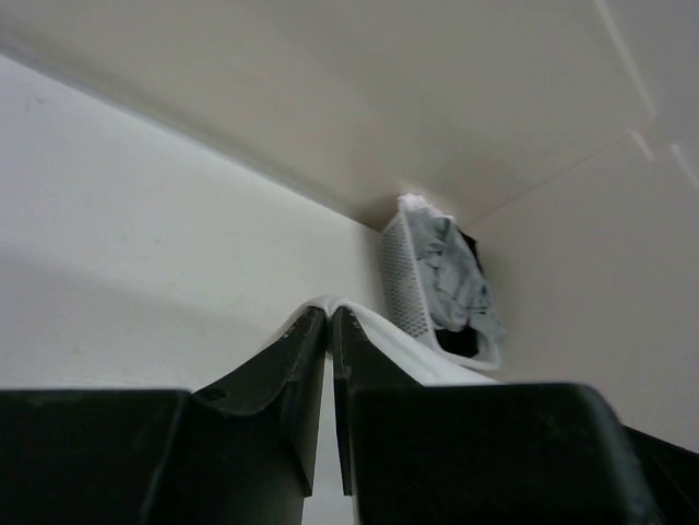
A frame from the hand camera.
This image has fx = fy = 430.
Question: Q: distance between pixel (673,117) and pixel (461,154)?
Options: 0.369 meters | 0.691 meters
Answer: 0.369 meters

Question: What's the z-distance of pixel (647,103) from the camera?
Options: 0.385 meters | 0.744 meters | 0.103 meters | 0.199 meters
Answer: 0.744 meters

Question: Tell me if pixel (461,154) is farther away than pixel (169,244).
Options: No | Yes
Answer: Yes

